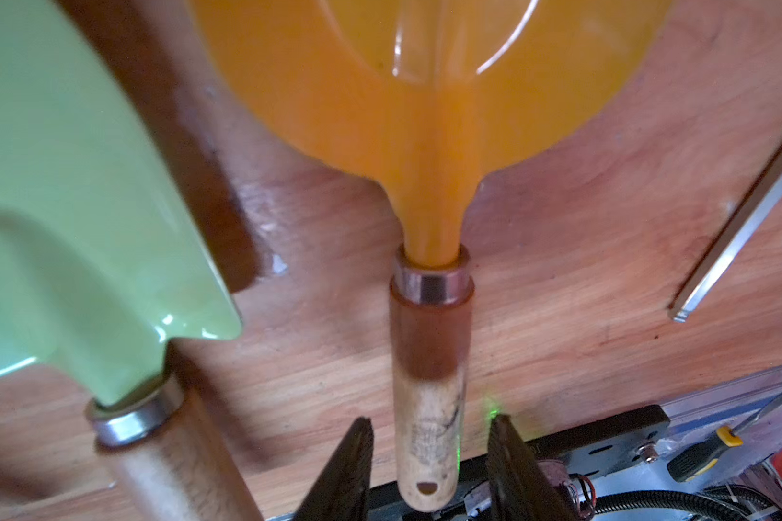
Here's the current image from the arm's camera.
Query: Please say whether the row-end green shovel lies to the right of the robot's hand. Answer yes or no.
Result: no
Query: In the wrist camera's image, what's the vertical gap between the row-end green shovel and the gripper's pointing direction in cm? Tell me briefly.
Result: 4.9 cm up relative to the gripper axis.
